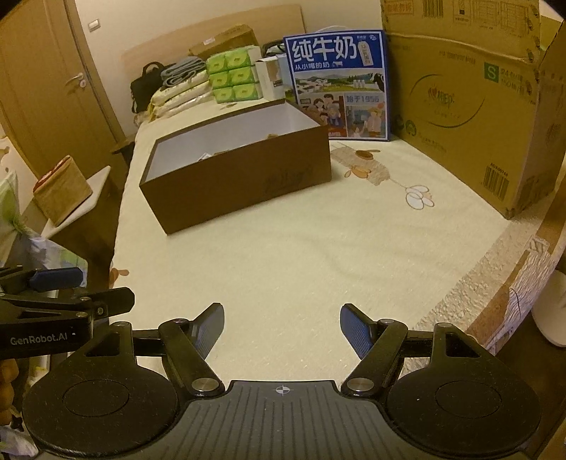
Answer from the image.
farther one between the spot at pixel column 255, row 139 and the spot at pixel column 162, row 256 - the spot at pixel column 255, row 139
farther one between the spot at pixel column 338, row 221 and the spot at pixel column 69, row 149 - the spot at pixel column 69, row 149
farther one between the spot at pixel column 383, row 263 and the spot at pixel column 306, row 233 - the spot at pixel column 306, row 233
estimated depth of the spot at pixel column 160, row 232 - 49.5 centimetres
the spot at pixel column 306, row 233 → the spot at pixel column 383, row 263 length - 13.0 centimetres
